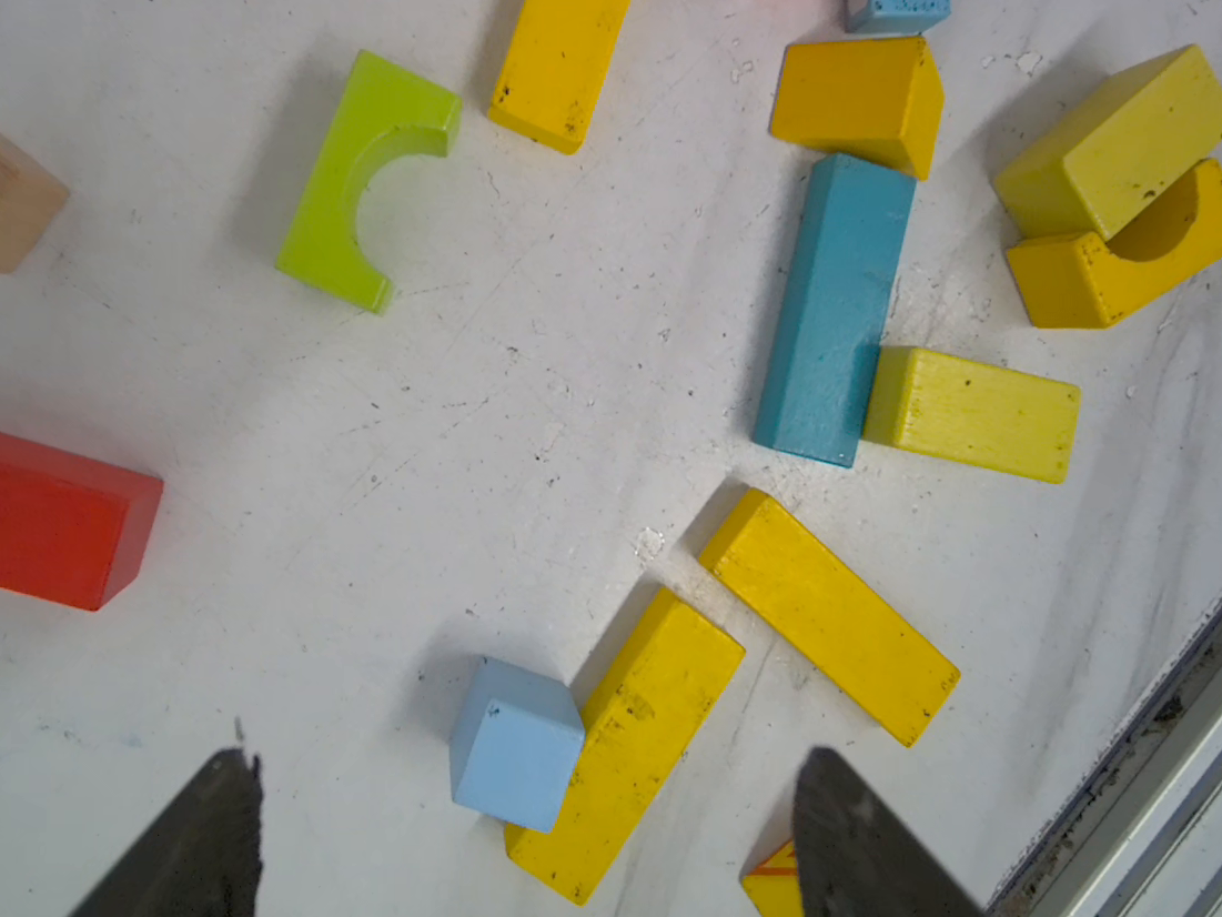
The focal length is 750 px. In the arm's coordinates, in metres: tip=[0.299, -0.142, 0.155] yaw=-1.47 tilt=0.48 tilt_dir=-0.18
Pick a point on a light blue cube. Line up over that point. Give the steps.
Light blue cube: at (516, 742)
Going straight down, the gripper lands at: (442, 527)
Gap right in the picture ≈ 0.019 m
Gap up in the picture ≈ -0.051 m
Picture right, in the arm's axes = (cos(yaw), sin(yaw)) = (cos(-1.47), sin(-1.47)) = (0.101, -0.995)
Picture up, in the arm's axes = (-sin(yaw), cos(yaw)) = (0.995, 0.101)
Move = gap right × picture right + gap up × picture up = 0.019 × (0.101, -0.995) + (-0.051) × (0.995, 0.101) = (-0.049, -0.024) m
Target = tip + move = (0.299, -0.142) + (-0.049, -0.024) = (0.250, -0.166) m
Distance to move = √((-0.049)² + (-0.024)²) = 0.055 m
Lined up to begin with (within 0.02 m)? 0.055 ≥ 0.02, so no
